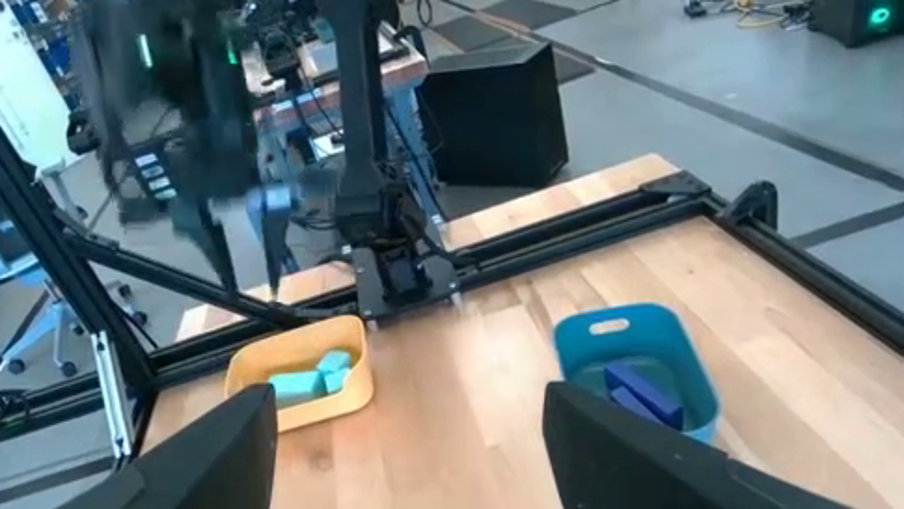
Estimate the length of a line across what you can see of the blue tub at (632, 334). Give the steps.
Physical span ~ 13.8 cm
Edges: (565, 321), (712, 388)
Span in pixels = sqrt((712 - 565)**2 + (388 - 321)**2) = 162 px
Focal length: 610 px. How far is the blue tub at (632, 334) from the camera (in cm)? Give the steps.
Depth = focal length * physical span / span in pixels = 610 * 13.8 / 162 = 52.0 cm
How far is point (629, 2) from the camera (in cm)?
471.1
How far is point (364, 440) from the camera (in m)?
0.59
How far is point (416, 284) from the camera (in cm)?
74.4
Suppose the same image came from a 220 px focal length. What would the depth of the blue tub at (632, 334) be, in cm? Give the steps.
Depth = focal length * physical span / span in pixels = 220 * 13.8 / 162 = 18.7 cm
